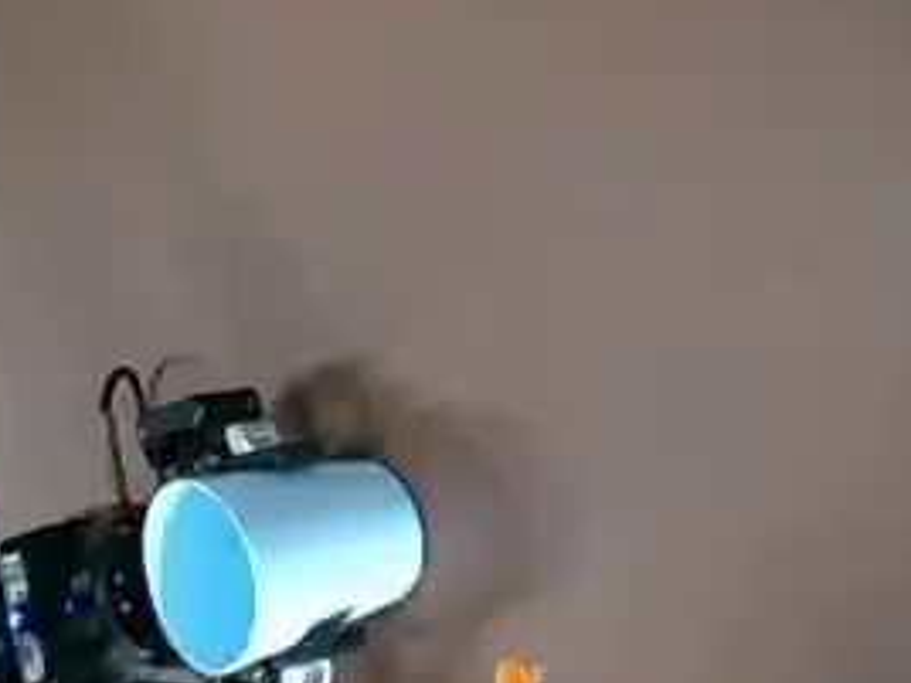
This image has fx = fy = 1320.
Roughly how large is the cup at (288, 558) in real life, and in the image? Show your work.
Real size ≈ 10.5 cm
Edges: (152, 586), (422, 532)
Size in pixels = √((422 - 152)² + (586 - 532)²) = 275 px
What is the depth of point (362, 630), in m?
0.510
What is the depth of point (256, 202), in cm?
55.4
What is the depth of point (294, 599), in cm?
45.9
